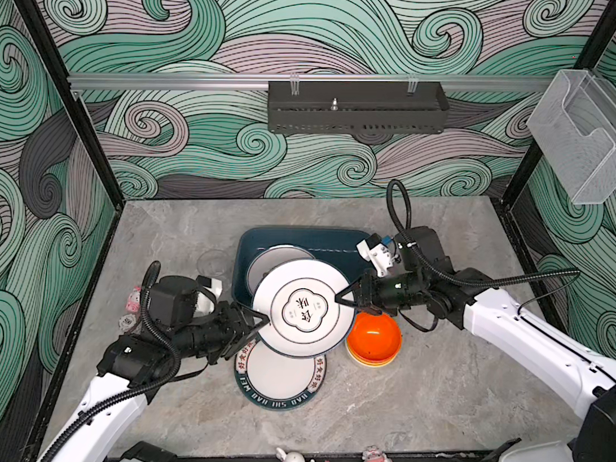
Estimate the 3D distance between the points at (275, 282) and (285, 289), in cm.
2.4
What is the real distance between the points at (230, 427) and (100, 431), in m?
0.41
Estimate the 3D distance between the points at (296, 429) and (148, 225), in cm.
70.1
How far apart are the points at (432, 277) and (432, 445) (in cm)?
39.1
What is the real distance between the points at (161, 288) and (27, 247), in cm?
48.3
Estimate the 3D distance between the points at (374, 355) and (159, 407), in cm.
46.2
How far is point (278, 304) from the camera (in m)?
0.80
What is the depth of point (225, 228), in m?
1.18
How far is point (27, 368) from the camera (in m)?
0.86
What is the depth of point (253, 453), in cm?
79.5
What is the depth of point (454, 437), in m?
0.82
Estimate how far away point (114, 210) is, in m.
1.27
